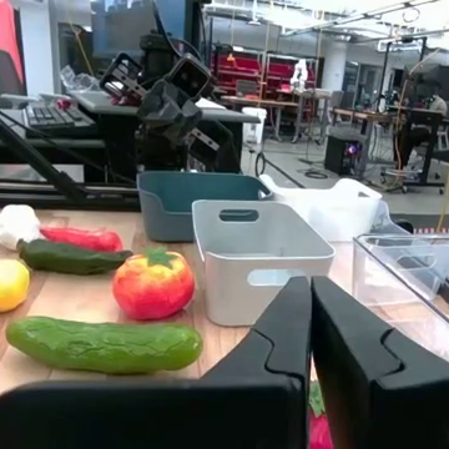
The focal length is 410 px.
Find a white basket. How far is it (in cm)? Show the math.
Position in the image: (242, 270)
Edge pixels: (203, 263), (331, 263)
Apparent size = 331 − 203 = 128 px
Physical size ≈ 12.8 cm
Depth = focal length × physical size ÷ apparent size = 410 × 12.8 ÷ 128 = 41.0 cm
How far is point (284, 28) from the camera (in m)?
4.789
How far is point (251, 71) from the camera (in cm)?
485.2
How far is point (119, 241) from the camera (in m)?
0.540
